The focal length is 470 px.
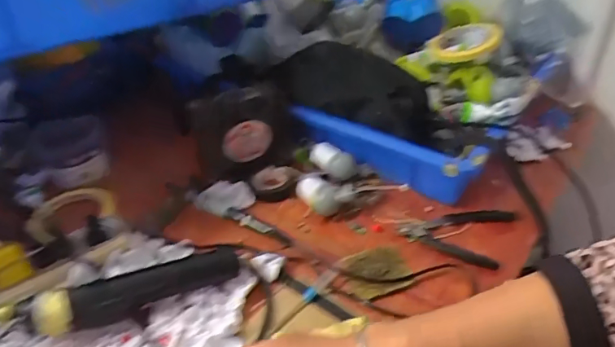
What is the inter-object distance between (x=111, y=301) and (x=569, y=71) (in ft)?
2.41

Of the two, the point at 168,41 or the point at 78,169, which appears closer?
the point at 78,169

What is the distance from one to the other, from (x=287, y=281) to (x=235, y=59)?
399 mm

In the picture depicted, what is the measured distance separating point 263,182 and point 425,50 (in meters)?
0.37

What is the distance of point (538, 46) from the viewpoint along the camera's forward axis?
75.1 centimetres

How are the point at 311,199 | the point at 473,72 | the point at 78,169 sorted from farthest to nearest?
the point at 473,72
the point at 78,169
the point at 311,199

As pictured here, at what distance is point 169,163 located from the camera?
2.562 feet

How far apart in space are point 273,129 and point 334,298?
0.25 meters

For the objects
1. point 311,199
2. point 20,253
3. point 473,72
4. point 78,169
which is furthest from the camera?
point 473,72

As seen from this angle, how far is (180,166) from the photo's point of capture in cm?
78.2

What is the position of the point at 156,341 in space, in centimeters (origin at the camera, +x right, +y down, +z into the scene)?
(-14.6, 16.2, 45.6)

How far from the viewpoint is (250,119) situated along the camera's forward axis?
614 millimetres

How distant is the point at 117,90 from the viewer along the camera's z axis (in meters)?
0.77

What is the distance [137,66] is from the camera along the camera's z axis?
0.76m

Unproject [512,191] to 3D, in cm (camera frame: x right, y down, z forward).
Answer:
(26.8, 2.3, 61.7)

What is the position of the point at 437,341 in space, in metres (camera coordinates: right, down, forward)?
(0.098, 0.127, 0.356)

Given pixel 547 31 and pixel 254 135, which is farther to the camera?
pixel 547 31

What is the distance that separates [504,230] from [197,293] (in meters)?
0.36

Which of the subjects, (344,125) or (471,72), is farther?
(471,72)

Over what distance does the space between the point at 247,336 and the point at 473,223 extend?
298 mm

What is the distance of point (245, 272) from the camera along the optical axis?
51.4cm

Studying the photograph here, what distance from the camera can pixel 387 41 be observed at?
2.632ft

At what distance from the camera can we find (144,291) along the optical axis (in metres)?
0.46
